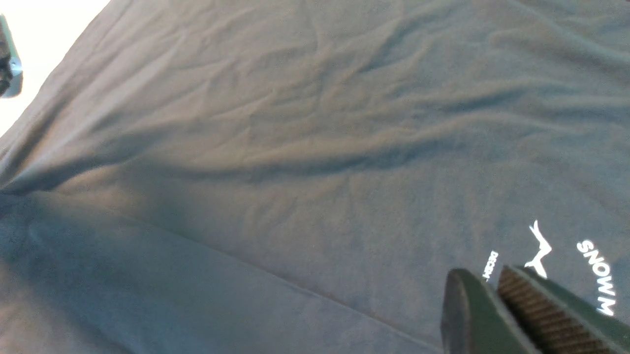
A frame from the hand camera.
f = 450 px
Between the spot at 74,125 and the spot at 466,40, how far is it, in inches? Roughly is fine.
14 in

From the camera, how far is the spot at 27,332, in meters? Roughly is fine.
0.33 m

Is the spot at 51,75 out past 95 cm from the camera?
no

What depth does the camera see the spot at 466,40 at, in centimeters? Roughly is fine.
38 cm

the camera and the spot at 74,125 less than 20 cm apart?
no

